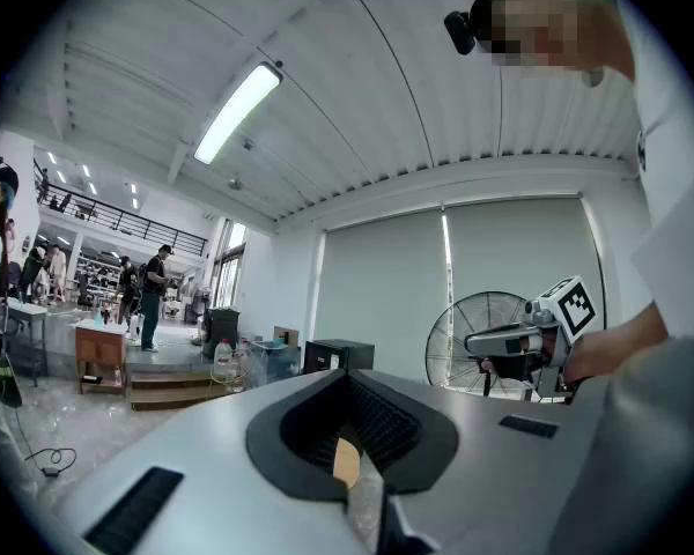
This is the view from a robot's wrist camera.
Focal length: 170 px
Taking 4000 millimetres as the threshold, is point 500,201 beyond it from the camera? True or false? False
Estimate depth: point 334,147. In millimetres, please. It's roughly 1544 millimetres from the lens.
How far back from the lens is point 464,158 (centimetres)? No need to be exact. It's about 143 centimetres away.
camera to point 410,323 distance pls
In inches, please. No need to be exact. Depth: 69 inches.
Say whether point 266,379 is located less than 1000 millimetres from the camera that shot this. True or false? False
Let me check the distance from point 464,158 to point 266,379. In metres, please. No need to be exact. 3.26 metres
